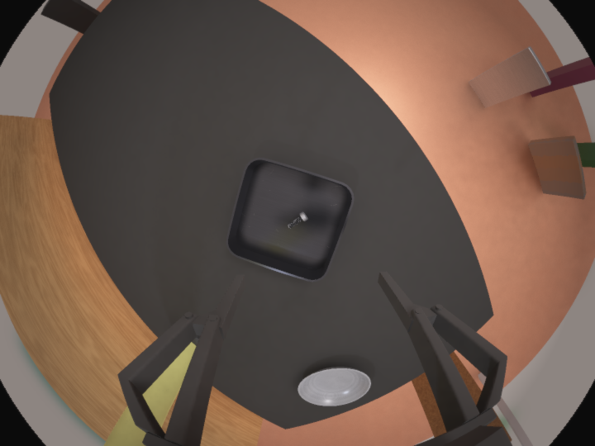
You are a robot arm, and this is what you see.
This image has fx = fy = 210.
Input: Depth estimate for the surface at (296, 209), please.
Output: 25.9 cm
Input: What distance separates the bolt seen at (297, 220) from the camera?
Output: 25.3 cm
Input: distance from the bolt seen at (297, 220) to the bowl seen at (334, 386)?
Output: 33.1 cm
